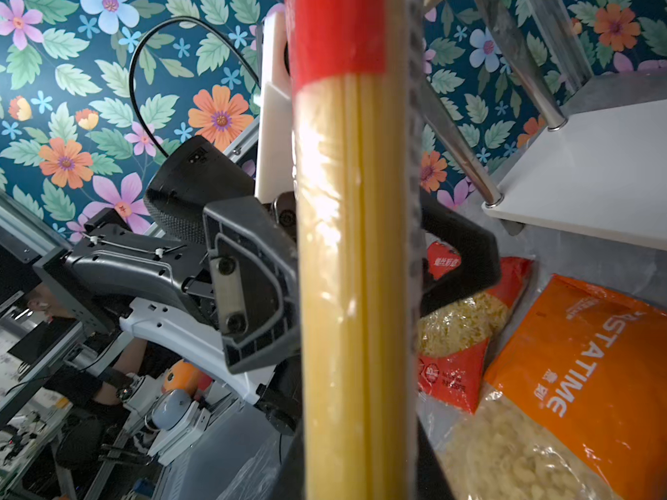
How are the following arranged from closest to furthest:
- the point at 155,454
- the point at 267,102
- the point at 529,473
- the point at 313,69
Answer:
1. the point at 313,69
2. the point at 267,102
3. the point at 529,473
4. the point at 155,454

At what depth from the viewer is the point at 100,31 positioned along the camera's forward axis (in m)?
0.582

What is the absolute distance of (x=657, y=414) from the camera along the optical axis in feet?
0.754

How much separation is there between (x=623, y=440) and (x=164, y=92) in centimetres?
76.9

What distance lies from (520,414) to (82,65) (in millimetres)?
812

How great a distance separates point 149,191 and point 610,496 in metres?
0.374

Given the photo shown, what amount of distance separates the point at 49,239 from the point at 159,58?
1.246ft

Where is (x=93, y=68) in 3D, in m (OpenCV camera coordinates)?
(-0.420, -0.302, 0.599)

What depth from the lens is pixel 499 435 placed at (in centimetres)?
31.6

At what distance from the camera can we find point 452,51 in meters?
0.654

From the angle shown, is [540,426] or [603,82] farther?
[603,82]

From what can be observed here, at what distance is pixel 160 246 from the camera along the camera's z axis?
0.331 meters

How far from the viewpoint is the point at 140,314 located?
41.7 cm

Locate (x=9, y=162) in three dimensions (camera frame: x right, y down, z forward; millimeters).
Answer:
(-580, -151, 634)

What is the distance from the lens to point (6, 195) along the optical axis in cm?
64.9

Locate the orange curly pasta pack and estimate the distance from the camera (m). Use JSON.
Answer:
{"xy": [619, 381], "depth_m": 0.253}

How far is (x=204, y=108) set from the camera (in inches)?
25.14

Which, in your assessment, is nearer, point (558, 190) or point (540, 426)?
point (540, 426)
